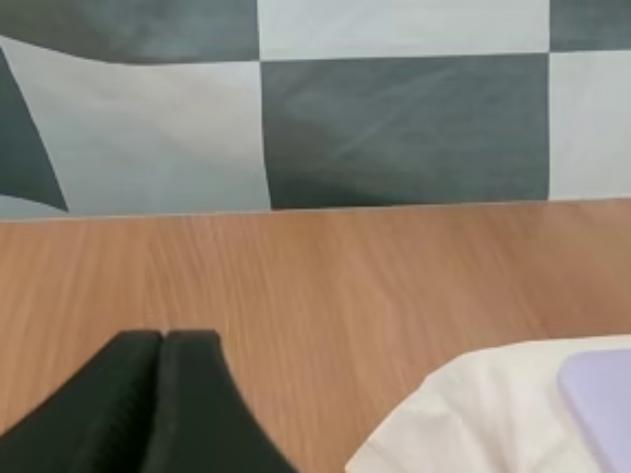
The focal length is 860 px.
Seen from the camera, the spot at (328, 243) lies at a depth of 43 cm.
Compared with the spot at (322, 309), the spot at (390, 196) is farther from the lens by 8 cm.
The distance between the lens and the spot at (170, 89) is 44 cm.
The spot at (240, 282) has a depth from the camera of 40 cm.
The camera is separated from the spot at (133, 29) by 43 cm.
